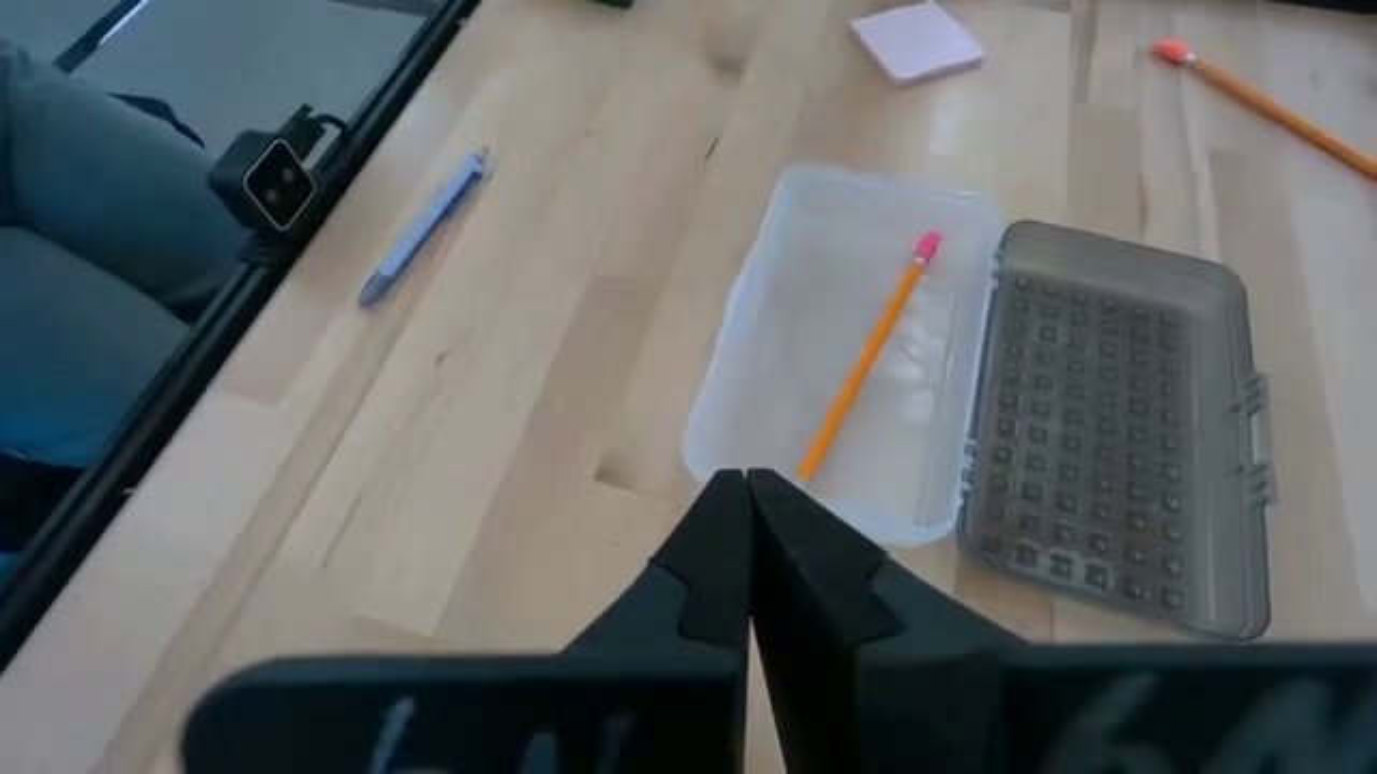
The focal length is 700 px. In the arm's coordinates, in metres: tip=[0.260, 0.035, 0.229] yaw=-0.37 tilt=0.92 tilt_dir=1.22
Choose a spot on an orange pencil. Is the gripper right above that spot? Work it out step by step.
Orange pencil: pixel (926, 254)
Going straight down, the gripper lands at: (717, 709)
Error right in the picture ≈ 0.133 m
Error up in the picture ≈ 0.255 m
Picture right, in the arm's axes = (cos(yaw), sin(yaw)) = (cos(-0.37), sin(-0.37)) = (0.932, -0.362)
Picture up, in the arm's axes = (-sin(yaw), cos(yaw)) = (0.362, 0.932)
Move = error right × picture right + error up × picture up = 0.133 × (0.932, -0.362) + 0.255 × (0.362, 0.932) = (0.216, 0.190) m
Goal = tip + move = (0.260, 0.035) + (0.216, 0.190) = (0.476, 0.225) m
Length of the move = √(0.216² + 0.190²) = 0.288 m
Lined up (within 0.02 m)? 0.288 ≥ 0.02, so no
